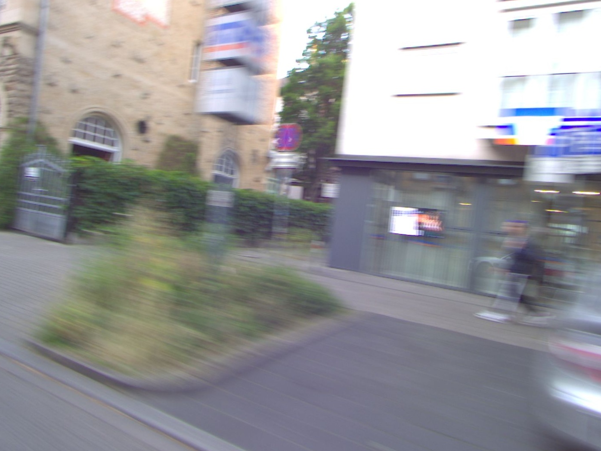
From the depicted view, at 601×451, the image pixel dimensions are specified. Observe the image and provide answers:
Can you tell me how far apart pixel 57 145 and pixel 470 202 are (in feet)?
38.6

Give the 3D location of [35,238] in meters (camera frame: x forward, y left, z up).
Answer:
(11.07, 6.75, -0.32)

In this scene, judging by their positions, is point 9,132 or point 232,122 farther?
point 9,132

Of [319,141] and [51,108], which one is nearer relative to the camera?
[51,108]

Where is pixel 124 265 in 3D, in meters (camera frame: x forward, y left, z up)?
(5.77, 2.34, -0.52)

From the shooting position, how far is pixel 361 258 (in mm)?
11718

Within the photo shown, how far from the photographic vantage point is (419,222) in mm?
11012

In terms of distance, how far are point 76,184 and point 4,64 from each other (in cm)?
483

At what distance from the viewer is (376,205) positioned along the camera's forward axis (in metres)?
13.9

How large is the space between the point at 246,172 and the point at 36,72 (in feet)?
30.4

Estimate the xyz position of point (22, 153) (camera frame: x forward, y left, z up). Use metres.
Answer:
(11.81, 7.53, 1.87)

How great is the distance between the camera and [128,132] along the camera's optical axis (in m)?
15.0

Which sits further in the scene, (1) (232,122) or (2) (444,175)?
(2) (444,175)

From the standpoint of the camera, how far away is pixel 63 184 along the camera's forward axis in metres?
10.6

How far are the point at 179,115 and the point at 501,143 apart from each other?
12323 millimetres

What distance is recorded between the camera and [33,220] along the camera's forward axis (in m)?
11.2

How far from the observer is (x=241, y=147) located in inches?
763

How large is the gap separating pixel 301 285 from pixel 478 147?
630 centimetres

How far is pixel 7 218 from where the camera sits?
1155 cm

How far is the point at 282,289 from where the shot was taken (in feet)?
21.3

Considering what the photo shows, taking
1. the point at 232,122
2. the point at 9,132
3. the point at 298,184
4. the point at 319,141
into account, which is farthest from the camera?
the point at 298,184

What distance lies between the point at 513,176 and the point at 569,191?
2525 mm

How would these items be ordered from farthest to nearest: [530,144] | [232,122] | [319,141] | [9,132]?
[319,141]
[9,132]
[530,144]
[232,122]
